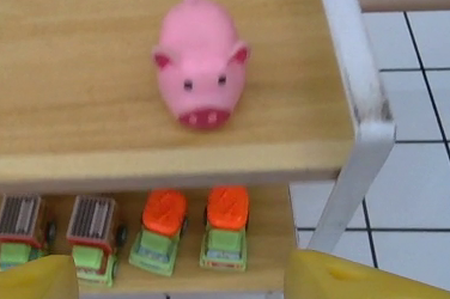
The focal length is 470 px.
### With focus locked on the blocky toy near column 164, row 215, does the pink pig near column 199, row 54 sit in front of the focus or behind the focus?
In front of the focus

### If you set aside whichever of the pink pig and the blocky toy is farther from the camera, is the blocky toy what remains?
No

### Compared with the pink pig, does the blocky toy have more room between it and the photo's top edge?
Yes

